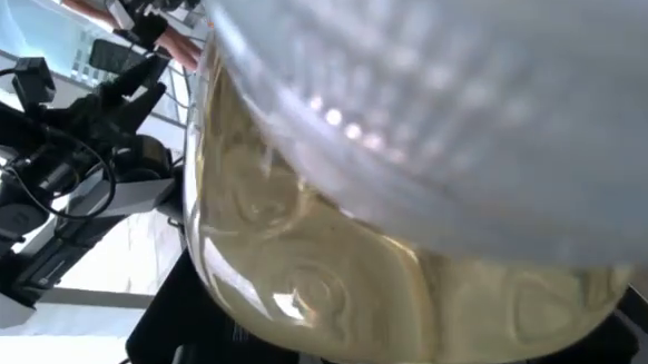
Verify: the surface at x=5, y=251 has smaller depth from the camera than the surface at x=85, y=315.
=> yes
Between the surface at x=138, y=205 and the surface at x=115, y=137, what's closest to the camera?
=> surface at x=115, y=137
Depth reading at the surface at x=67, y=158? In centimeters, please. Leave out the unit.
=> 39.2
